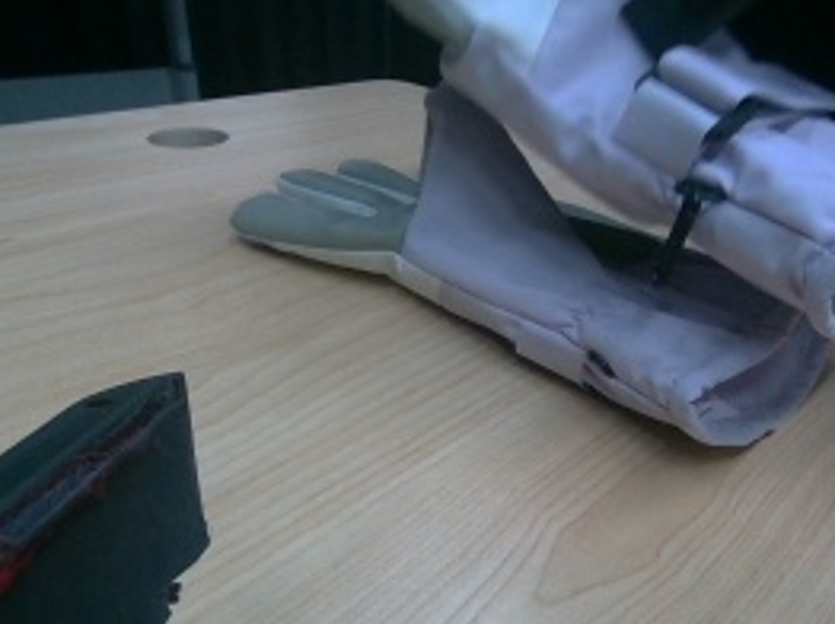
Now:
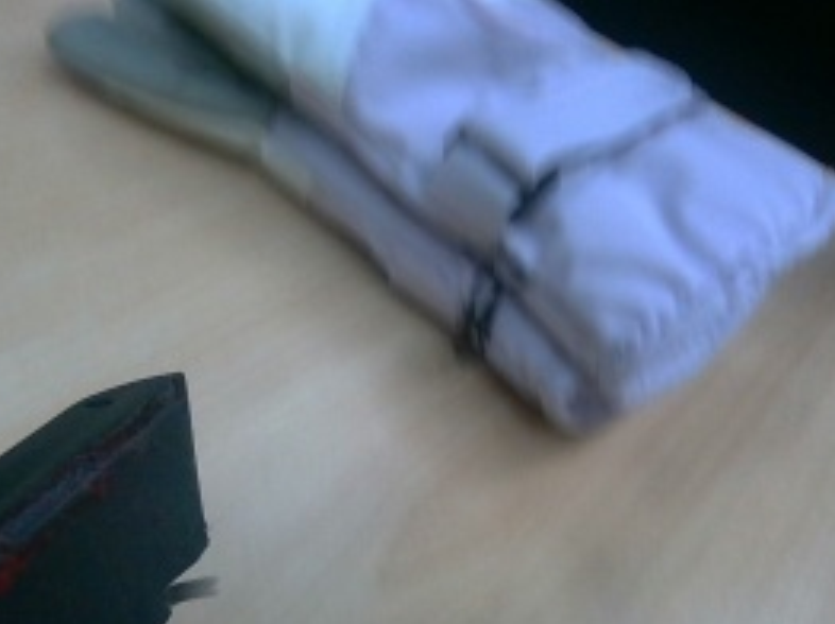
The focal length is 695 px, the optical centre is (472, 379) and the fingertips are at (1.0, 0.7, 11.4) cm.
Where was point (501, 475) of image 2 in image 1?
[647, 503]
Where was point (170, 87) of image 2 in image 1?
[321, 233]
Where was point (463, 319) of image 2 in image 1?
[586, 363]
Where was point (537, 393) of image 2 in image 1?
[667, 410]
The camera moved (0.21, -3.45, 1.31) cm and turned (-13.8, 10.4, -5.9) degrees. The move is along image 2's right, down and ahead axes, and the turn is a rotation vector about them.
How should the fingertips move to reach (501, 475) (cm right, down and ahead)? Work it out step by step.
Match in image 1: (647, 503)
Lens distortion: small
Corrected for the turn = (647, 503) rotated by (13.8, -10.4, 5.9) degrees = (511, 343)
Disparity in y = 343 - 475 = -132 px
Pixels from centre = 343 - 379 = -36 px
Depth = (focal length * move down - pixels from centre * move ahead) / disparity = (695 * (-3.45) - (-36) * 1.31) / (-132) = (-2397.75 - (-47.16)) / (-132) = -2350.59 / (-132) = 17.8 cm
Right of the camera = (x - centre x) * depth / focal length = (501 - 472) * 17.8 / 695 = 0.7 cm
Down from the camera = (y - centre y) * depth / focal length = (475 - 379) * 17.8 / 695 = 2.5 cm
From the fingertips = (right, down, depth) - fingertips = (0.7, 2.5, 17.8) - (1.0, 0.7, 11.4) = (-0.3, 1.8, 6.4) cm
Between the fingers? no
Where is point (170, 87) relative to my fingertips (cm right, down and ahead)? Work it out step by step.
Match in image 1: (321, 233)
Lens distortion: small
Corrected for the turn = (321, 233) rotated by (13.8, -10.4, 5.9) degrees = (189, 5)
Disparity in y = 5 - 87 = -82 px
Pixels from centre = 5 - 379 = -374 px
Depth = (focal length * move down - pixels from centre * move ahead) / disparity = (695 * (-3.45) - (-374) * 1.31) / (-82) = (-2397.75 - (-489.94)) / (-82) = -1907.81 / (-82) = 23.3 cm
Right of the camera = (x - centre x) * depth / focal length = (170 - 472) * 23.3 / 695 = -10.1 cm
Down from the camera = (y - centre y) * depth / focal length = (87 - 379) * 23.3 / 695 = -9.8 cm
From the fingertips = (right, down, depth) - fingertips = (-10.1, -9.8, 23.3) - (1.0, 0.7, 11.4) = (-11.1, -10.5, 11.9) cm
Between the fingers? no
